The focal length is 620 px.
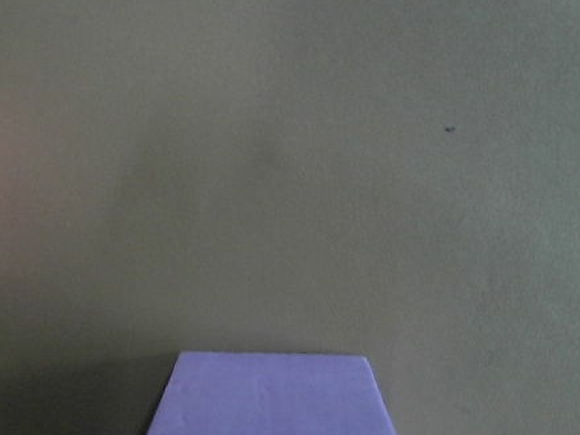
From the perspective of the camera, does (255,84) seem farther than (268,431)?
Yes

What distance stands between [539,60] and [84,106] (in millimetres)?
138

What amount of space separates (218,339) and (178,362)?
0.015m

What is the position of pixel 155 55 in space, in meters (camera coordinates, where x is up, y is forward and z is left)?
(0.049, 0.185, 0.041)

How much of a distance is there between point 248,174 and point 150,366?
0.071 metres

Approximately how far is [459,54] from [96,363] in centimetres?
15.0

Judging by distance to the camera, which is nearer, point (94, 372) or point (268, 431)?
point (268, 431)

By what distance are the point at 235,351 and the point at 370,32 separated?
4.27 inches

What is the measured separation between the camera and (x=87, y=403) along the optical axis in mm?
202

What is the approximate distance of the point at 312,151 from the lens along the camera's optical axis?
19.1cm

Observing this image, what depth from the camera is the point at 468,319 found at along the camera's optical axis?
20.2cm

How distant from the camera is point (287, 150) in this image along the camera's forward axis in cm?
19.1

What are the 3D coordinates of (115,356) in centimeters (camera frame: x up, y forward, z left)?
(-4.6, 20.0, 5.7)

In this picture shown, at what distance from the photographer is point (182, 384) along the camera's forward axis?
17.6 centimetres

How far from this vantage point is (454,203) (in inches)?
7.69

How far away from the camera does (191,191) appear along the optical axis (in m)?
0.192

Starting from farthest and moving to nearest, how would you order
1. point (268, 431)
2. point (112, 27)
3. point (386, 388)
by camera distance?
point (386, 388), point (112, 27), point (268, 431)

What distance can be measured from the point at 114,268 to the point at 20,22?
0.081m

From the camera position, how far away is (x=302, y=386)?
0.586ft

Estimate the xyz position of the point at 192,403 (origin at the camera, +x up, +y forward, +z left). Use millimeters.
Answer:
(-50, 166, 26)

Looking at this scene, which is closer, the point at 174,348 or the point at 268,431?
the point at 268,431

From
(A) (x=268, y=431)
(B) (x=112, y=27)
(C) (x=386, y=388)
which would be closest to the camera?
(A) (x=268, y=431)

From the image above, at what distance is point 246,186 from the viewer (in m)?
0.192
